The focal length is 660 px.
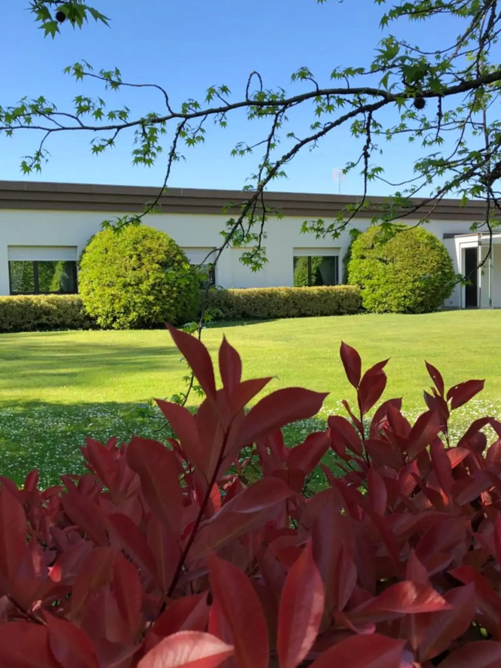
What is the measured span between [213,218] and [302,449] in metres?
23.7

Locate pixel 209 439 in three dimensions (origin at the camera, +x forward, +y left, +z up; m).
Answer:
(0.62, 0.04, -0.10)

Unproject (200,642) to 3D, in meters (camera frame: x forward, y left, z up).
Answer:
(0.45, 0.03, -0.21)

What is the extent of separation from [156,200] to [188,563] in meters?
3.34

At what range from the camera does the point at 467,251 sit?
29.6 metres

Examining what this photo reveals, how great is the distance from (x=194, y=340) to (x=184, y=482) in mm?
1392

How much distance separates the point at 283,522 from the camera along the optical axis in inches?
39.3

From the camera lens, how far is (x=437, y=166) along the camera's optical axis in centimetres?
399

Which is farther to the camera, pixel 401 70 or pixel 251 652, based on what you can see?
pixel 401 70

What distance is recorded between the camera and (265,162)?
12.1 feet

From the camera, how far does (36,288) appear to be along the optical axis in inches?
857

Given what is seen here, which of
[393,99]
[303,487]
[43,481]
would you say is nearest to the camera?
[303,487]

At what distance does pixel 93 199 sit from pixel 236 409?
22769 mm

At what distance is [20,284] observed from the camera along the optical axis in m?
21.6

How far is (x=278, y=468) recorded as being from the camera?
1.12 meters

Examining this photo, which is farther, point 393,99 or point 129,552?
point 393,99

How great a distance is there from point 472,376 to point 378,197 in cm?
1739

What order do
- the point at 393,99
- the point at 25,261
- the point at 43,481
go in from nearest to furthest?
1. the point at 393,99
2. the point at 43,481
3. the point at 25,261

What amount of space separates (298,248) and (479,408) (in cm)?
1950

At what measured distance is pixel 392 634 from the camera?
69 centimetres

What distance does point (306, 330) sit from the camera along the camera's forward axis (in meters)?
17.6

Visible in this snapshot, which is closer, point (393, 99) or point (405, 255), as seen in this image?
point (393, 99)

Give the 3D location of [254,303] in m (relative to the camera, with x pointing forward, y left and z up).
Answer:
(22.82, -0.11, 1.03)
